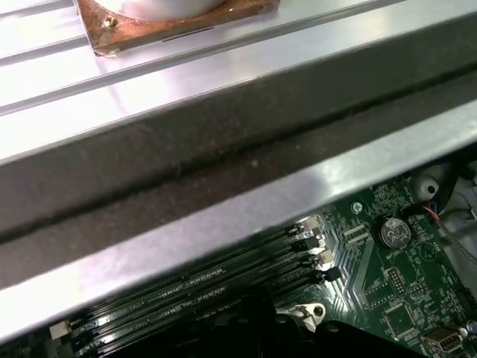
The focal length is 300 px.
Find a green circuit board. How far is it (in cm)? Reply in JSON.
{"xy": [396, 294], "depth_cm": 18.3}
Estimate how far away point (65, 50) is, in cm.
22.7
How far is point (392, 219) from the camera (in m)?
0.189
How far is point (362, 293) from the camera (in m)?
0.181
